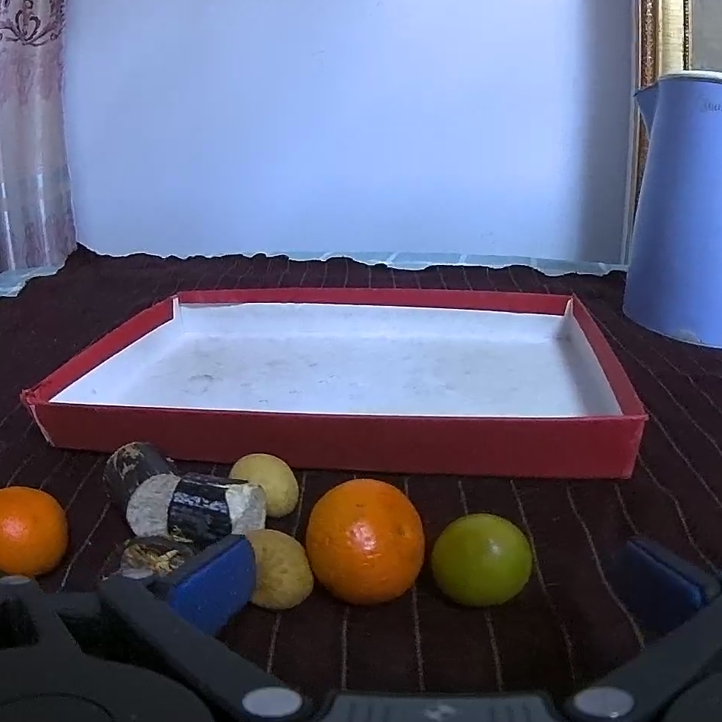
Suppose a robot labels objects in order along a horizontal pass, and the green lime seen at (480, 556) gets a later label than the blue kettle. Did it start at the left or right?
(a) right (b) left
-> (a)
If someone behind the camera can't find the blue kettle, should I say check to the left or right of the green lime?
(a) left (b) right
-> (b)
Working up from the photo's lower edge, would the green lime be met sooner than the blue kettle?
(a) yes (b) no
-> (a)
